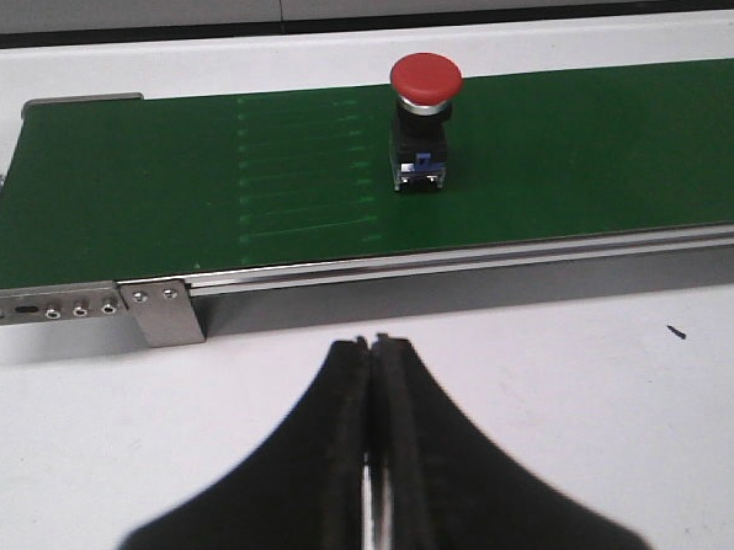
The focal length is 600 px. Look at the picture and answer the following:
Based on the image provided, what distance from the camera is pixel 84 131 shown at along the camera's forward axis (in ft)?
1.271

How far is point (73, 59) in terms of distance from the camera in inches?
21.03

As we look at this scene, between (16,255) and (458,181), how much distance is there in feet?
0.830

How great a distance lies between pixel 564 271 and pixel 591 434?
11.4 cm

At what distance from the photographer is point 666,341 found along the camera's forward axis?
387 millimetres

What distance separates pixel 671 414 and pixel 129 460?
30.9cm

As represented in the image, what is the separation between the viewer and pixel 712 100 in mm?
411

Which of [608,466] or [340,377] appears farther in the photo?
[608,466]

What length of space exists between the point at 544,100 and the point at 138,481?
34.4 centimetres

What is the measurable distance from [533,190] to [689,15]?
0.384 meters

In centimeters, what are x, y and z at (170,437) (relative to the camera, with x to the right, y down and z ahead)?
(-11.0, 9.1, 34.8)

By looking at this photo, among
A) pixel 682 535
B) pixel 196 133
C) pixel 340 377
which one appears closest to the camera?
pixel 340 377

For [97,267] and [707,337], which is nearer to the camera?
[97,267]

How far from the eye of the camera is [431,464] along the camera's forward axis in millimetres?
76

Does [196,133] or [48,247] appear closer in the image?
[48,247]

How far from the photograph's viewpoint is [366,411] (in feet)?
0.329

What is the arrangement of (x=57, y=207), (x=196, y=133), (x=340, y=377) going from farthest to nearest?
(x=196, y=133)
(x=57, y=207)
(x=340, y=377)

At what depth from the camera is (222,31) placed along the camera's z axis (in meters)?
0.562

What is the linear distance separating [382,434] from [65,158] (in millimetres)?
348

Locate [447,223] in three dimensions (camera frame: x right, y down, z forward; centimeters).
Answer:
(4.7, -3.0, 34.7)

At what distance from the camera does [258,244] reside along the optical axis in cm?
33.8

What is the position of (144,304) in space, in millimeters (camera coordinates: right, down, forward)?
(-122, 16, 336)

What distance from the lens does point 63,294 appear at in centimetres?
31.8
